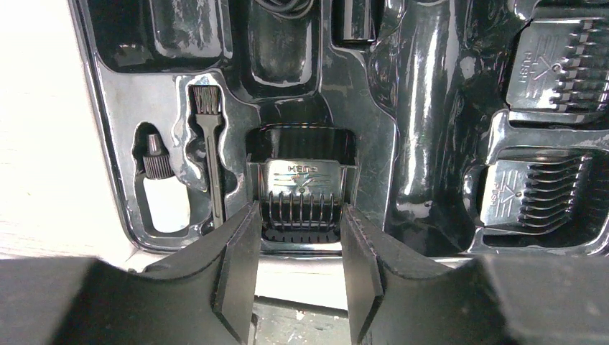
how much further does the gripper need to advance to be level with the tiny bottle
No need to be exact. ~13 mm
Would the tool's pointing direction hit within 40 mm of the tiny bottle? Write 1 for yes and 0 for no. 0
